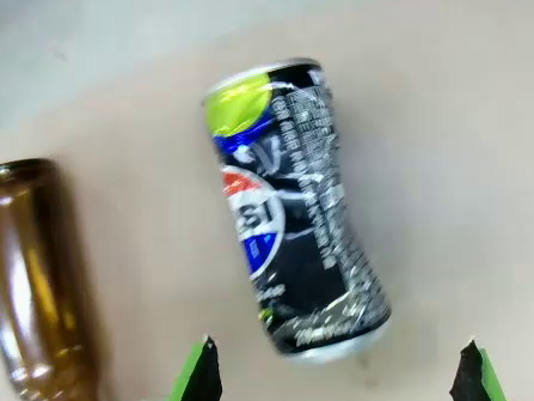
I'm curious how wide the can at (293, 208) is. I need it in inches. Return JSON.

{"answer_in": 1.7}

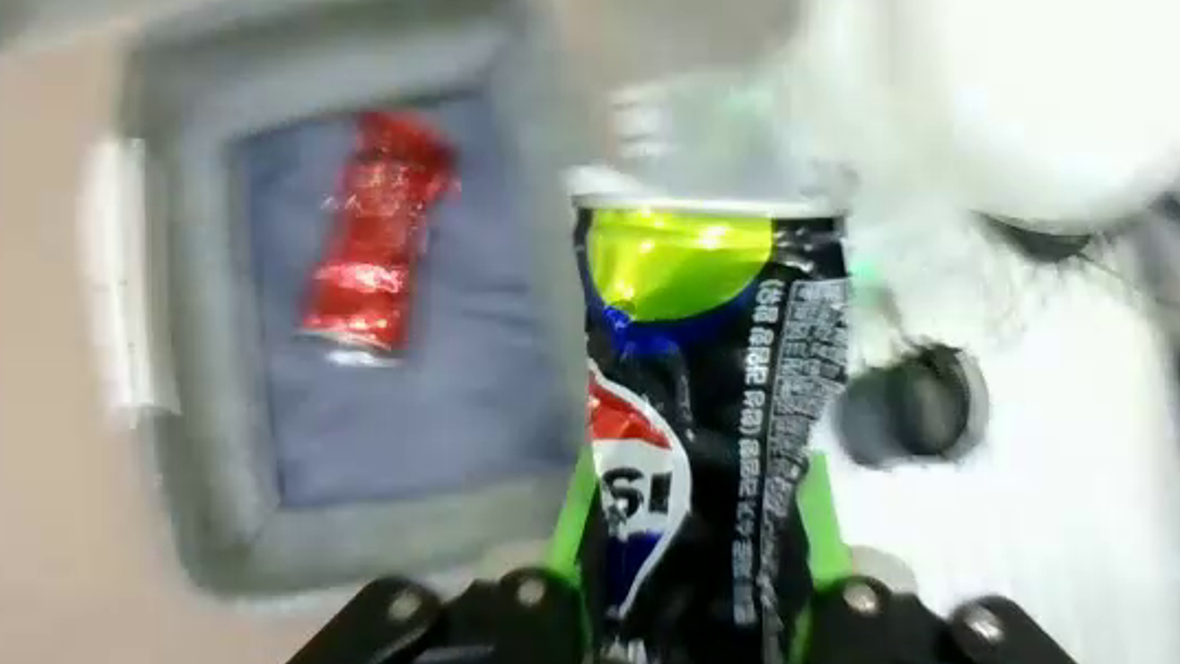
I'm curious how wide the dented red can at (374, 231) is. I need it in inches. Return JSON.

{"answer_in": 1.9}

